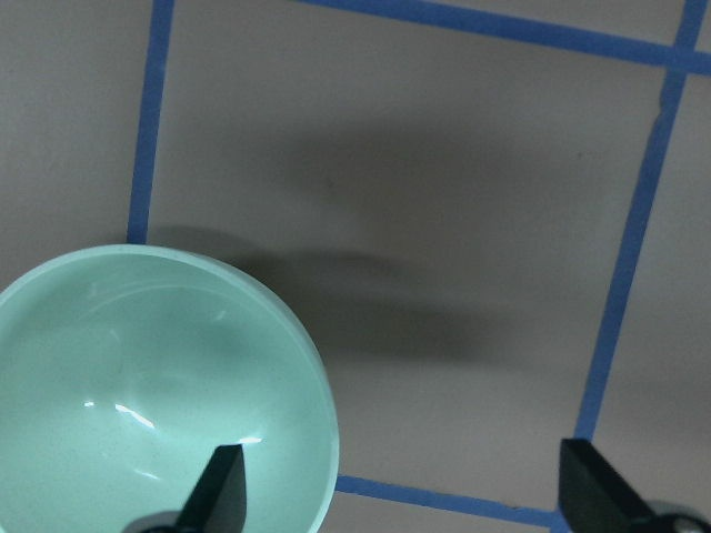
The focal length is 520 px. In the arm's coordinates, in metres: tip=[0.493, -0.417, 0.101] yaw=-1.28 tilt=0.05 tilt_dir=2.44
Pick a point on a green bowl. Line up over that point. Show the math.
Green bowl: pixel (149, 355)
Going straight down, the gripper lands at: (393, 357)
Offset right in the image ≈ -0.118 m
Offset up in the image ≈ 0.005 m
Image right, in the arm's axes = (cos(yaw), sin(yaw)) = (cos(-1.28), sin(-1.28)) = (0.287, -0.958)
Image up, in the arm's axes = (-sin(yaw), cos(yaw)) = (0.958, 0.287)
Move = offset right * image right + offset up * image up = -0.118 * (0.287, -0.958) + 0.005 * (0.958, 0.287) = (-0.029, 0.114) m
Goal = tip + move = (0.493, -0.417) + (-0.029, 0.114) = (0.464, -0.303) m
Distance to move = sqrt((-0.029)^2 + 0.114^2) = 0.118 m
Lined up before moving (within 0.02 m)? 0.118 >= 0.02, so no
